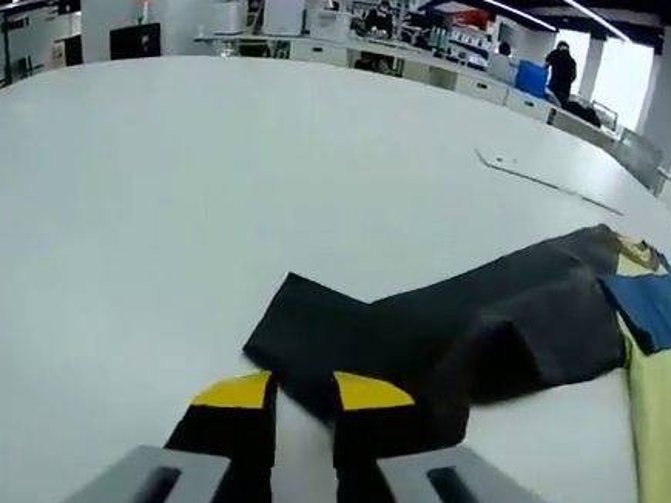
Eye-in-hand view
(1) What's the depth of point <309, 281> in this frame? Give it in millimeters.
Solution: That's 172 millimeters.
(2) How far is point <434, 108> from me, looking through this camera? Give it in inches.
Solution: 23.0 inches or so.
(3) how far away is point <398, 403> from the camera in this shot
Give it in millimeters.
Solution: Point <398, 403> sits about 92 millimeters away.
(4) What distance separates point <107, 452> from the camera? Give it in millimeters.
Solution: Around 89 millimeters.
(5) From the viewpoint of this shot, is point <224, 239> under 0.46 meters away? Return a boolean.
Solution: true
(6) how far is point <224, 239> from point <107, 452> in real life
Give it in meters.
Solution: The distance is about 0.146 meters.
